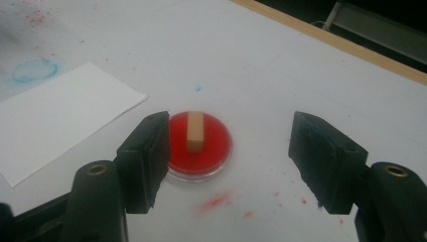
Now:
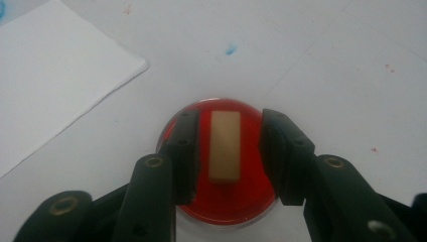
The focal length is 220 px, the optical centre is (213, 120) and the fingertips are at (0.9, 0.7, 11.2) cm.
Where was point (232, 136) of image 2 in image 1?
[199, 123]
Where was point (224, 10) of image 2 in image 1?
[194, 67]
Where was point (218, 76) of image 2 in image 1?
[190, 102]
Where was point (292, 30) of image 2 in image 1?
[237, 77]
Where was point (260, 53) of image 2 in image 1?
[217, 90]
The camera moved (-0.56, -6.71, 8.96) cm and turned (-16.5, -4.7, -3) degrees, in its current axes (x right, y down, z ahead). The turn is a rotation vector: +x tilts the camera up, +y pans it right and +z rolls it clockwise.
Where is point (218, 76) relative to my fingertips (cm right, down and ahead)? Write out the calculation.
Same point in image 1: (190, 102)
Lens distortion: small
With the camera's turn undone = (190, 102) rotated by (16.5, 4.7, 3) degrees = (210, 34)
Disparity in y = 34 - 76 = -42 px
Pixels from centre = 34 - 120 = -86 px
Depth = (focal length * move down - pixels from centre * move ahead) / disparity = (220 * (-6.71) - (-86) * 8.96) / (-42) = (-1476.2 - (-770.56)) / (-42) = -705.64 / (-42) = 16.8 cm
Right of the camera = (x - centre x) * depth / focal length = (218 - 213) * 16.8 / 220 = 0.4 cm
Down from the camera = (y - centre y) * depth / focal length = (76 - 120) * 16.8 / 220 = -3.4 cm
From the fingertips = (right, down, depth) - fingertips = (0.4, -3.4, 16.8) - (0.9, 0.7, 11.2) = (-0.5, -4.1, 5.6) cm
Would the fingertips close on that exact spot? no
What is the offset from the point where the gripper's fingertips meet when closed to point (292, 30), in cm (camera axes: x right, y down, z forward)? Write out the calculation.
Same point in image 1: (237, 77)
Lens distortion: small
With the camera's turn undone = (237, 77) rotated by (16.5, 4.7, 3) degrees = (263, 6)
Disparity in x = 263 - 292 = -29 px
Pixels from centre = 263 - 213 = 50 px
Depth = (focal length * move right - pixels from centre * move ahead) / disparity = (220 * (-0.56) - 50 * 8.96) / (-29) = (-123.2 - 448) / (-29) = -571.2 / (-29) = 19.7 cm
Right of the camera = (x - centre x) * depth / focal length = (292 - 213) * 19.7 / 220 = 7.1 cm
Down from the camera = (y - centre y) * depth / focal length = (30 - 120) * 19.7 / 220 = -8.1 cm
From the fingertips = (right, down, depth) - fingertips = (7.1, -8.1, 19.7) - (0.9, 0.7, 11.2) = (6.2, -8.8, 8.5) cm
Would the fingertips close on that exact spot? no
